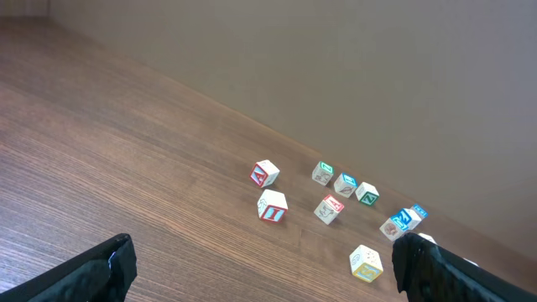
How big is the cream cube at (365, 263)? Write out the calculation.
True span ≈ 4.3 cm
Opposite edges: (354, 275), (377, 253)
Apparent span = √((377 − 354)² + (275 − 253)²) = 32 px
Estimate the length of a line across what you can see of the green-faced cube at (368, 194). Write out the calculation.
True span ≈ 4.1 cm
Opposite edges: (358, 187), (376, 200)
Apparent span = √((376 − 358)² + (200 − 187)²) = 22 px
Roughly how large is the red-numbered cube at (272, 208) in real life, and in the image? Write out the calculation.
True span ≈ 4.1 cm
Opposite edges: (272, 190), (272, 221)
Apparent span = 221 − 190 = 31 px
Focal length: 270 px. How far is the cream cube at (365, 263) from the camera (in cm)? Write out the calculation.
Depth = focal length × true span ÷ apparent span = 270 × 4.3 ÷ 32 = 36.3 cm
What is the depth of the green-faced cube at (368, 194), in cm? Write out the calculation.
Depth = focal length × true span ÷ apparent span = 270 × 4.1 ÷ 22 = 50.3 cm
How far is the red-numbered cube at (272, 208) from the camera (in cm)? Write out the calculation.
Depth = focal length × true span ÷ apparent span = 270 × 4.1 ÷ 31 = 35.7 cm
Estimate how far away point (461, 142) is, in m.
0.589
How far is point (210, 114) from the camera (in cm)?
55.0
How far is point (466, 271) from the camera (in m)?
0.066
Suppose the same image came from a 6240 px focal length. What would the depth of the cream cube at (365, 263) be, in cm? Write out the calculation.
Depth = focal length × true span ÷ apparent span = 6240 × 4.3 ÷ 32 = 838.5 cm
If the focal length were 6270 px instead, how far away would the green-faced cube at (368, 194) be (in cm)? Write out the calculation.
Depth = focal length × true span ÷ apparent span = 6270 × 4.1 ÷ 22 = 1168.5 cm
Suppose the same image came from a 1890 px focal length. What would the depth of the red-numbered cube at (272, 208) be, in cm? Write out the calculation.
Depth = focal length × true span ÷ apparent span = 1890 × 4.1 ÷ 31 = 250.0 cm
